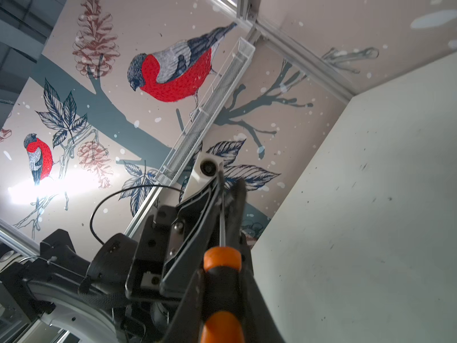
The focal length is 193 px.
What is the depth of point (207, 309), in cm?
6.8
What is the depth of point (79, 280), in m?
0.269
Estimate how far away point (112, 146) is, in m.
0.678
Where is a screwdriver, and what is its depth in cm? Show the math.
Position in the image: (223, 258)
Opposite edges: (204, 254), (240, 254)
Apparent span = 240 - 204 = 36 px
Actual span ≈ 1.7 cm
Depth = focal length · actual span / apparent span = 193 · 1.7 / 36 = 9.1 cm
